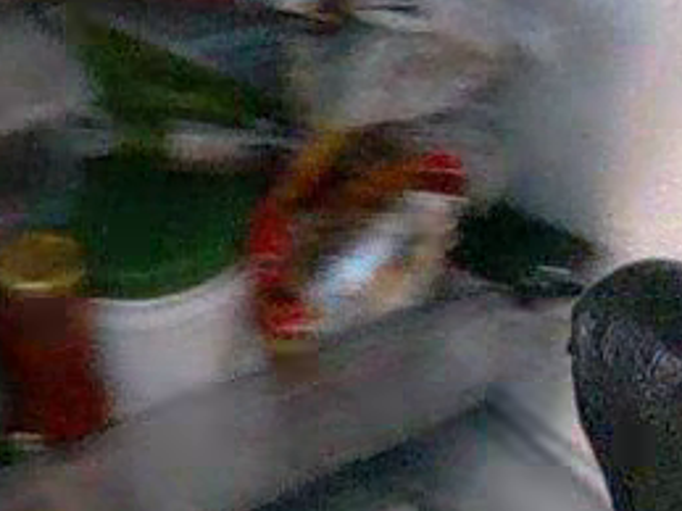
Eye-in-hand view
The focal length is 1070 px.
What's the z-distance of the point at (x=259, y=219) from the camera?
496 mm from the camera.
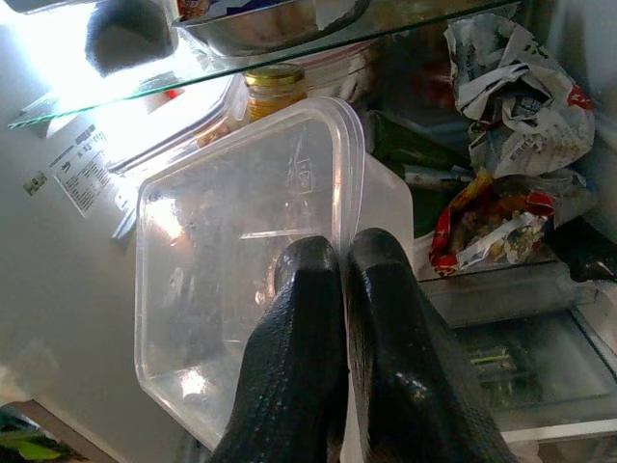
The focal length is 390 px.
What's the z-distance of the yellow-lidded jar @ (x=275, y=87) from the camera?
391 mm from the camera.
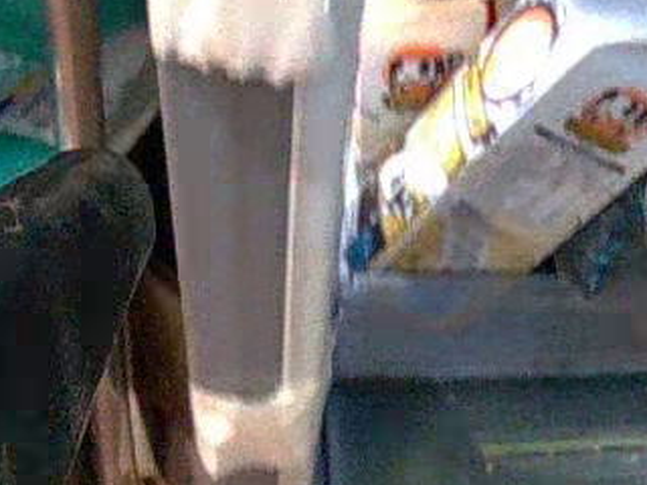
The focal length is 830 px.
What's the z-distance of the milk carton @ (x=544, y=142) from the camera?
353 mm from the camera.
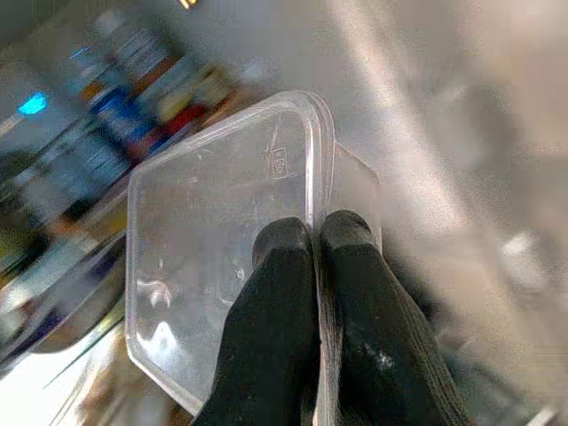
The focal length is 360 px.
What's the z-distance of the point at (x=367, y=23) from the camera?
178 mm from the camera.
